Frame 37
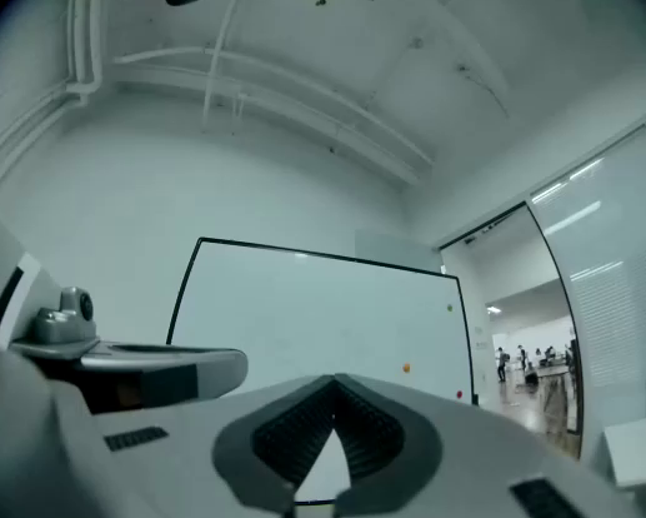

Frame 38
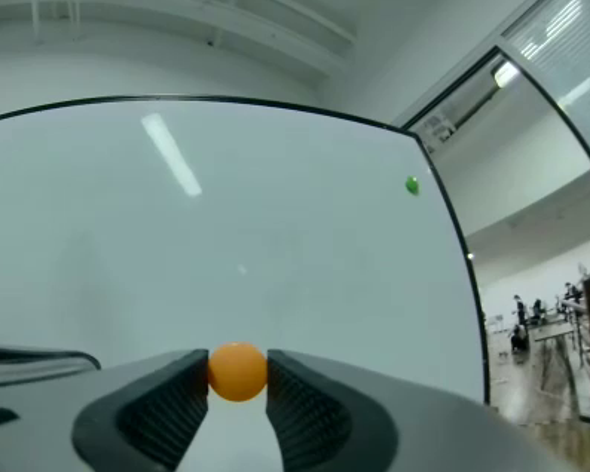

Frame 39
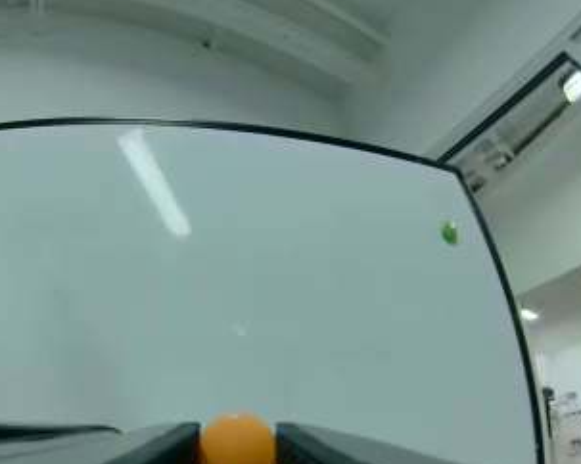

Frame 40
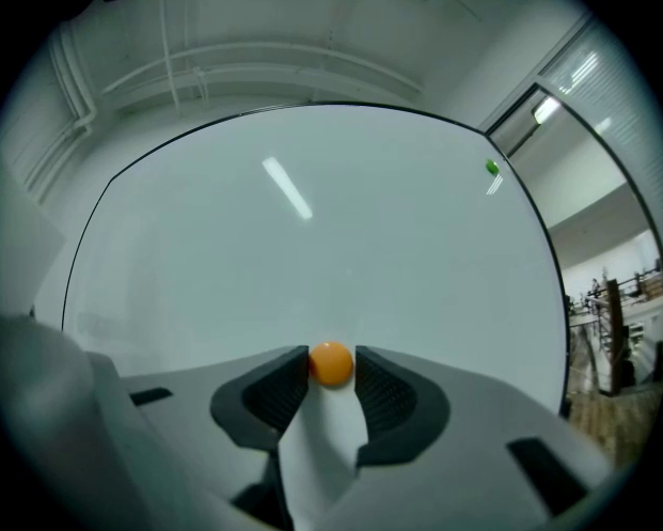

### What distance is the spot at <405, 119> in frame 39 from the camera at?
5 ft

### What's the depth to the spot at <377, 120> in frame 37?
5 ft

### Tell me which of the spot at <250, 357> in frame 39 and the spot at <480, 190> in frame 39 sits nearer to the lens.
The spot at <250, 357> in frame 39

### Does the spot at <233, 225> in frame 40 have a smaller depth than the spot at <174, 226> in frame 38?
Yes

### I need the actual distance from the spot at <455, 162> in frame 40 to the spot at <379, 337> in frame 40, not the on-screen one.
1 ft

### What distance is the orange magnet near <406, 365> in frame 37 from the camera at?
2 ft

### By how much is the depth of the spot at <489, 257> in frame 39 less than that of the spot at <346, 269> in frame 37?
1 ft

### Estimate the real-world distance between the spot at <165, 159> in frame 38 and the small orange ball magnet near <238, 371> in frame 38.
1 ft

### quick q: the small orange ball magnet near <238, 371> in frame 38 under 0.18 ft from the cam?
No

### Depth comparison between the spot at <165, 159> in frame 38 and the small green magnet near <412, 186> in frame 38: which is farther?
The small green magnet near <412, 186> in frame 38

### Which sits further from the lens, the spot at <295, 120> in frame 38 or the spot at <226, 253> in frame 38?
The spot at <295, 120> in frame 38

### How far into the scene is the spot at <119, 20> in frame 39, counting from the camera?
5 ft

